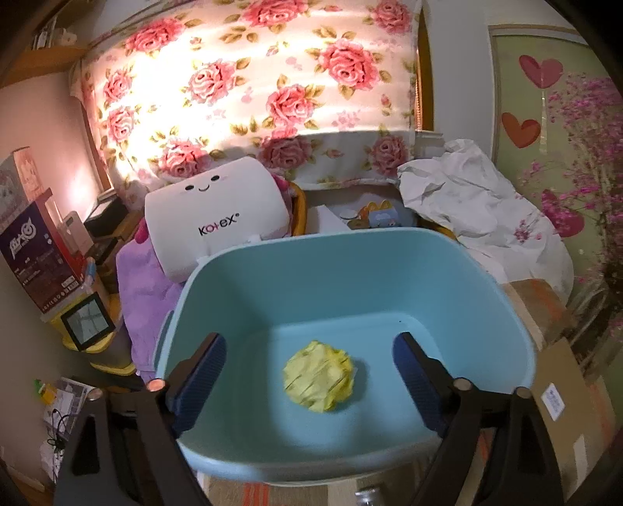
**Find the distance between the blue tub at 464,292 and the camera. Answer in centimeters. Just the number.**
24.2

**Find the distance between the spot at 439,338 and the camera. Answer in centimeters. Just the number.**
30.0

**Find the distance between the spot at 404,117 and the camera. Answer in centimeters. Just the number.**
72.1

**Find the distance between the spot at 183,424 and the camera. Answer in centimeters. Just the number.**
6.6

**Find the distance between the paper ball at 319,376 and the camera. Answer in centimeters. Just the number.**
24.8

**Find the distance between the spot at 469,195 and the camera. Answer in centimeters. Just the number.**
62.6

